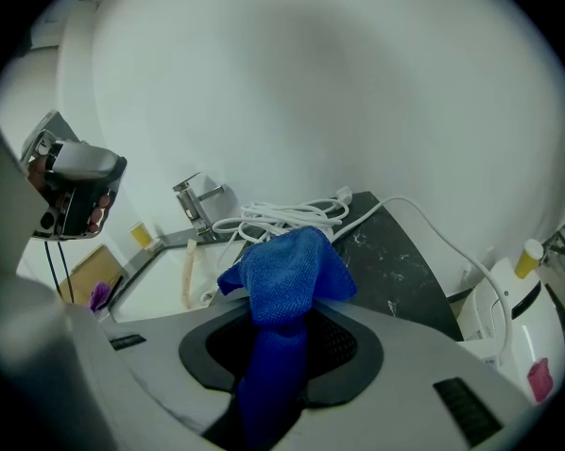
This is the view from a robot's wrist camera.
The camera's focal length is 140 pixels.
Prompt: the blue cloth at (286, 276) further than 45 mm from cam
Reply YES or NO.
Response: YES

Prompt: Tell me which of the spot at (377, 292) and the spot at (294, 105) is more distant from the lens.
Response: spot at (294, 105)

Prompt: What's nearer the camera in this picture, the spot at (178, 185) or the spot at (338, 198)?
Response: spot at (338, 198)

Prompt: Along the viewing direction, how far away is the spot at (166, 251) in mm? Leave out the unit.
Response: 517

